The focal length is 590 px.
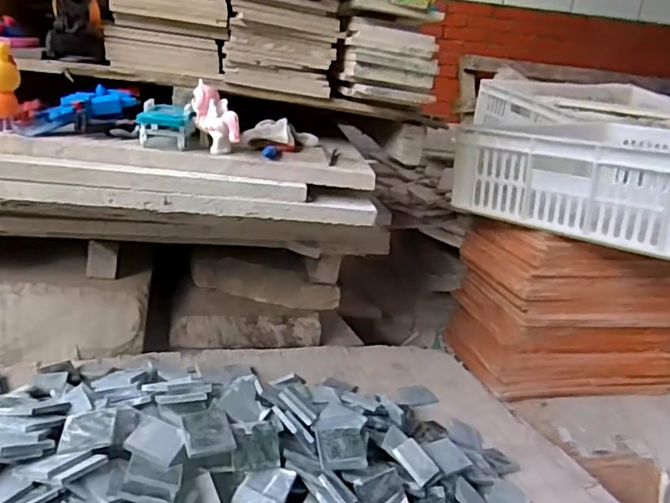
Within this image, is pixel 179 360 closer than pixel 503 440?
No

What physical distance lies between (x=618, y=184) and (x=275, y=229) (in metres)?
0.507

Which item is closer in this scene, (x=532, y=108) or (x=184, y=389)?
(x=184, y=389)

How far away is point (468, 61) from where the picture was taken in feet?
7.470

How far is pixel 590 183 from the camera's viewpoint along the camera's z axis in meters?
0.835

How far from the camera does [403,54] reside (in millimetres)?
774

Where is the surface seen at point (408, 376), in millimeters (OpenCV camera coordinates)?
(128, 219, 1034)

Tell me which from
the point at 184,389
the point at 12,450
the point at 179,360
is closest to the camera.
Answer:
the point at 12,450

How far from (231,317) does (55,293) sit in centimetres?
29.2

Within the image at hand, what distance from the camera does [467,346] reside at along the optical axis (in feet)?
3.688

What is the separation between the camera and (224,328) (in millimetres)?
1070

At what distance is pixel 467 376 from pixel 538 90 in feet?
2.904

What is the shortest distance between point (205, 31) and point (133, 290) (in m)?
0.429

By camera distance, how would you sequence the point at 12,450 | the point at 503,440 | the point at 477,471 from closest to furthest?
the point at 12,450 → the point at 477,471 → the point at 503,440

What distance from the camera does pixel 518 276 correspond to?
0.955 metres

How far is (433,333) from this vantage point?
1.294 m

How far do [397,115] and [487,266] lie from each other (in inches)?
13.54

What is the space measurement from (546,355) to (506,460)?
0.869ft

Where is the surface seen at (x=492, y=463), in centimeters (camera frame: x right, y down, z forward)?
(21.6, 29.1, 81.0)

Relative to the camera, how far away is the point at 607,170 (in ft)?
2.667

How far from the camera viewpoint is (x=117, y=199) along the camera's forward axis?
694mm

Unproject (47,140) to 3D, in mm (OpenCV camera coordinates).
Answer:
(-339, -131, 696)
